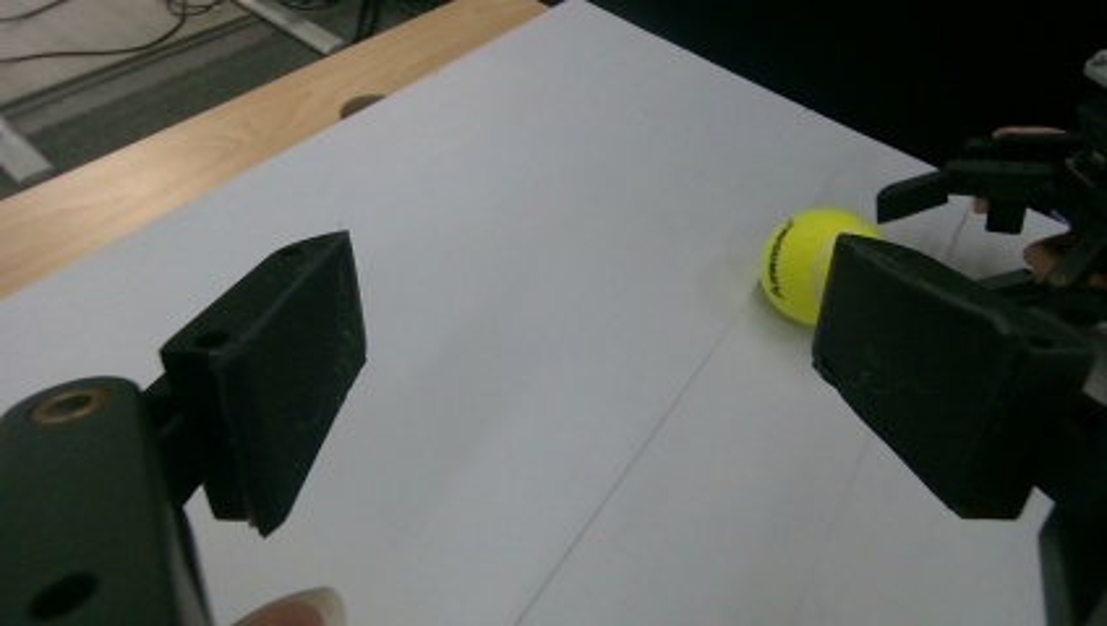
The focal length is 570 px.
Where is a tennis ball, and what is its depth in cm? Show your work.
Location: (797, 251)
Endpoints: (774, 303), (844, 209)
Apparent span = √((844 − 774)² + (303 − 209)²) = 117 px
Actual span ≈ 6.3 cm
Depth = focal length × actual span / apparent span = 570 × 6.3 / 117 = 30.7 cm
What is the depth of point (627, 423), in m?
0.287
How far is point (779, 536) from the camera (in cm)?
26.2
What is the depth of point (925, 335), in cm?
7.5
